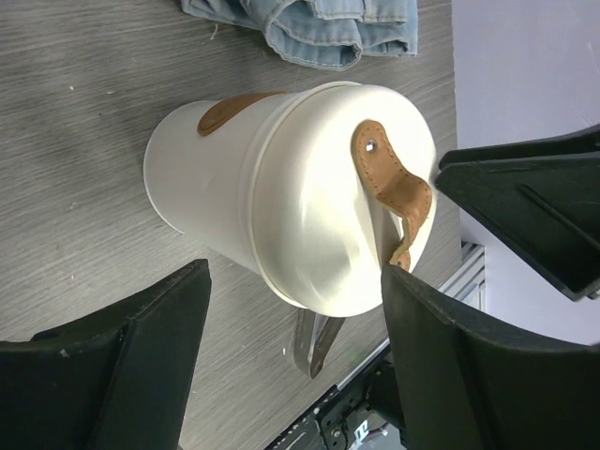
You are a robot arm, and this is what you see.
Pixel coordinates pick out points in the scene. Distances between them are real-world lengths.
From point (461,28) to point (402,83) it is 145 millimetres.
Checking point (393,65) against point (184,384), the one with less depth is point (184,384).
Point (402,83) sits 411 millimetres from the camera.
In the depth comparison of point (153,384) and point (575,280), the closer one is point (153,384).
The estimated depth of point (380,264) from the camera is 165 millimetres.
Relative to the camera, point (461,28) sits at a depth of 469 millimetres.
